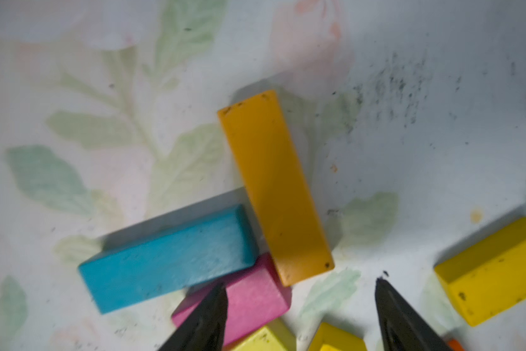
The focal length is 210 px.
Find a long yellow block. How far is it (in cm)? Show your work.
Position in the image: (253, 124)
Opposite edges: (249, 199), (304, 178)
Span in pixels = √((304 − 249)² + (199 − 178)²) = 59 px
Physical span ≈ 2.9 cm
Depth = focal length × physical span / span in pixels = 210 × 2.9 / 59 = 10.3 cm
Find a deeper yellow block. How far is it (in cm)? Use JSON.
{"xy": [517, 261], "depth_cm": 11.0}
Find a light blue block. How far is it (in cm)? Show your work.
Position in the image: (205, 248)
Opposite edges: (159, 232), (178, 289)
Span in pixels = √((178 − 159)² + (289 − 232)²) = 60 px
Physical span ≈ 3.0 cm
Depth = focal length × physical span / span in pixels = 210 × 3.0 / 60 = 10.5 cm
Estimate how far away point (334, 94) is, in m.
0.113
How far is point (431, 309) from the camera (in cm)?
13.0
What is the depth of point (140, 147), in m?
0.117
